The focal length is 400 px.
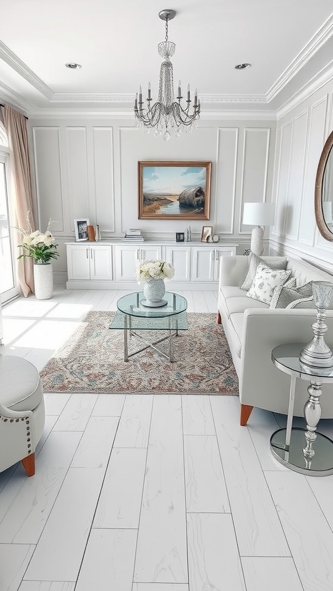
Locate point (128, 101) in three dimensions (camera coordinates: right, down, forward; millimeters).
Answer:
(-507, -2581, 5276)

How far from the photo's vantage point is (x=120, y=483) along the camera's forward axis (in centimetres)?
198

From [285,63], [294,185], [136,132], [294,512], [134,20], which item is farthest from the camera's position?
[136,132]

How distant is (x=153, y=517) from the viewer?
1.77m

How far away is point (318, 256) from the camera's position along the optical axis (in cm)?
409

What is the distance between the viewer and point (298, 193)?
4841 millimetres

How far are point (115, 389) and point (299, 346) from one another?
4.54 ft

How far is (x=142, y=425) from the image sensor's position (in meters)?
2.51

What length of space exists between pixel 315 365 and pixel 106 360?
1943mm

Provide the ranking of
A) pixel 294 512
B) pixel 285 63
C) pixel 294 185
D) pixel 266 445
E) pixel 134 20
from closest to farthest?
1. pixel 294 512
2. pixel 266 445
3. pixel 134 20
4. pixel 285 63
5. pixel 294 185

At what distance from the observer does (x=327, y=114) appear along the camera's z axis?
12.8 feet

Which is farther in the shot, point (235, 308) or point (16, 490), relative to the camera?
point (235, 308)

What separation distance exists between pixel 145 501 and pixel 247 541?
1.61ft

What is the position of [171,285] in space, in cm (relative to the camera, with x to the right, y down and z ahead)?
(8, -15, 598)

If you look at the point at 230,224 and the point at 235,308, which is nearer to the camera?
the point at 235,308

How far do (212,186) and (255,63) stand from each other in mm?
2175

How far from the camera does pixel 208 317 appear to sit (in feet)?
15.3

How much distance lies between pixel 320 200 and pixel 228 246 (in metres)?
2.06

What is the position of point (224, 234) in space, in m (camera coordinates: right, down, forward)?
(0.91, -0.95, 6.22)

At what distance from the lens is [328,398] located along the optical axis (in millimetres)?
2356

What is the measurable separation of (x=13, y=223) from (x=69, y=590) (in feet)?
16.2

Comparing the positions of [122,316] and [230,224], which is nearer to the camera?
[122,316]

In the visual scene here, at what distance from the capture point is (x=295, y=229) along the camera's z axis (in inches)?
193
